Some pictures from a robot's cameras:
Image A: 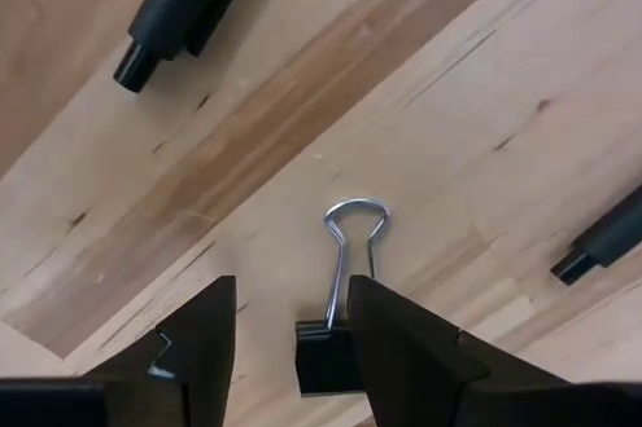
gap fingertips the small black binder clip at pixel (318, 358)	0.021 m
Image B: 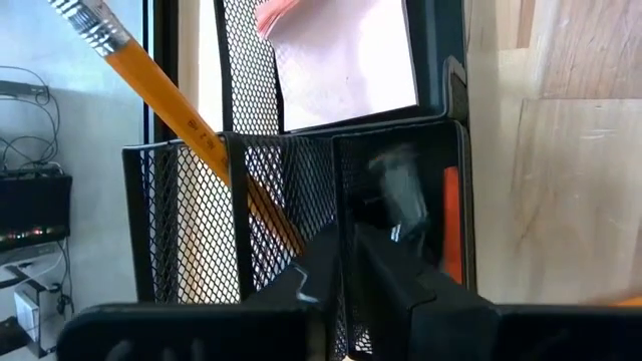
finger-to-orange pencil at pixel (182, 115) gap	0.066 m
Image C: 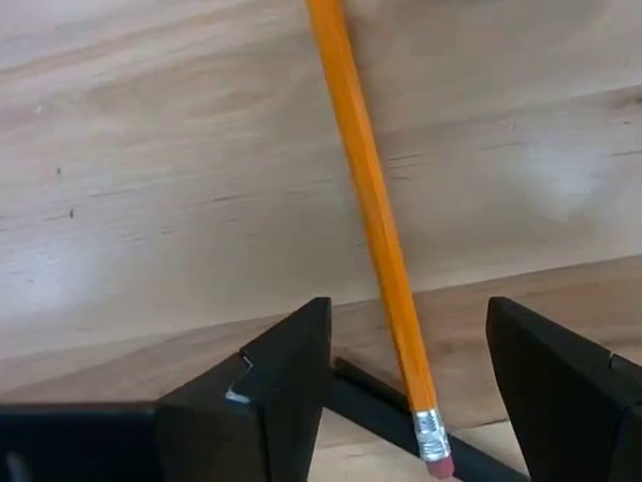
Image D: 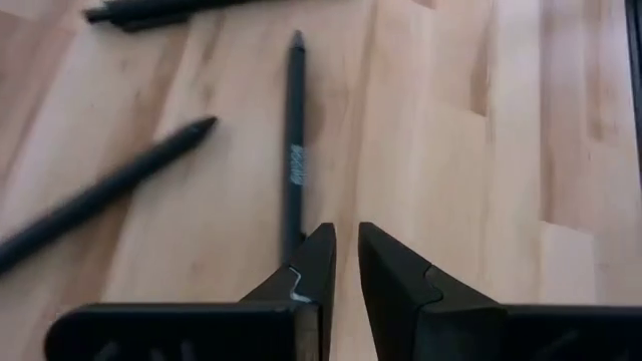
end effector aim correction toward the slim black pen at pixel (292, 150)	left 0.025 m / up 0.018 m
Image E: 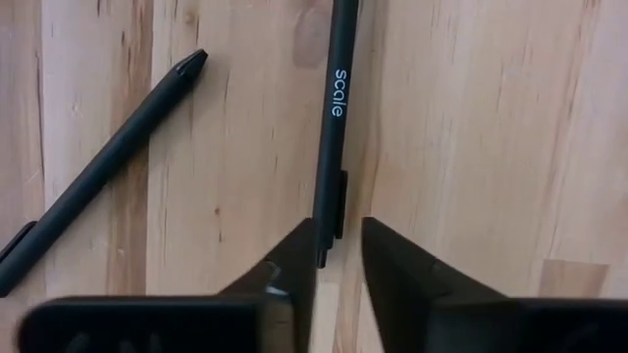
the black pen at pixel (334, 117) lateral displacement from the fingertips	left 0.003 m
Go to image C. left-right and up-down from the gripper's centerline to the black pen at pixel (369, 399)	left 0.013 m / down 0.027 m
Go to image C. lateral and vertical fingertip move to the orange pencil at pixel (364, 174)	left 0.014 m / up 0.035 m
